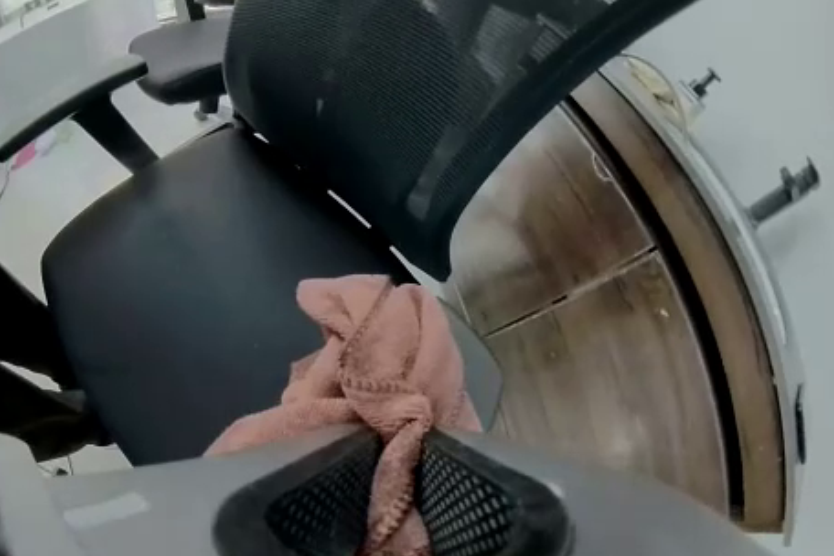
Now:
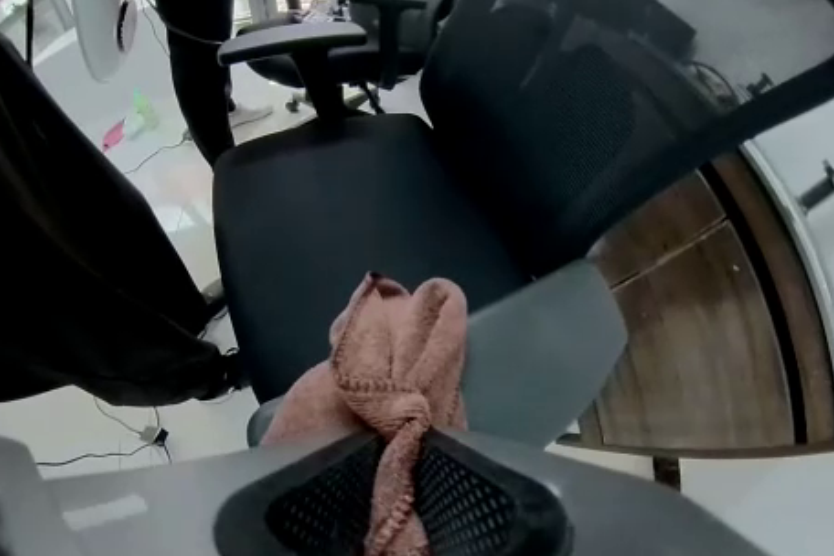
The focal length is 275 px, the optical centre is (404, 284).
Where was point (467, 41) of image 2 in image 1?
[295, 38]
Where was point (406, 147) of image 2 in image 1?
[256, 171]
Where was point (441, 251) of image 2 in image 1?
[269, 305]
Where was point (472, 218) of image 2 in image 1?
[319, 258]
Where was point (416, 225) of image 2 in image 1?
[244, 273]
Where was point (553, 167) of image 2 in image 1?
[398, 194]
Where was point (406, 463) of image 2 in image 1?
on the gripper
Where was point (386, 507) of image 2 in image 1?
on the gripper
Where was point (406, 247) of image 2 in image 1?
[227, 303]
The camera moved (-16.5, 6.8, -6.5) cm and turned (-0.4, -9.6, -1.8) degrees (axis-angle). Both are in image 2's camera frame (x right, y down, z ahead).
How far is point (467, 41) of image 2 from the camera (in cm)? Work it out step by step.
Same point in image 1: (295, 38)
Lens distortion: too large to triangulate
Depth ≈ 32.2 cm
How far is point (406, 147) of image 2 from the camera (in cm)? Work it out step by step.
Same point in image 1: (256, 171)
Lens distortion: too large to triangulate
Depth ≈ 48.6 cm
